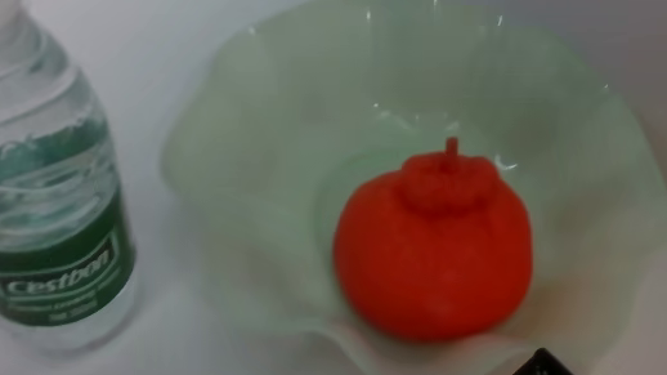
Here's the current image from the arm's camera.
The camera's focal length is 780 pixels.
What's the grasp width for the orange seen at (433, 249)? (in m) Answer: approx. 0.088 meters
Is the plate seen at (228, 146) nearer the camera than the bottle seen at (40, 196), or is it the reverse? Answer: the bottle
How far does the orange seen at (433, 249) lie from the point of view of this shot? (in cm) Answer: approx. 31.1 centimeters
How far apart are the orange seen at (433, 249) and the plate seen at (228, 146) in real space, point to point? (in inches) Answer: approx. 4.2 inches
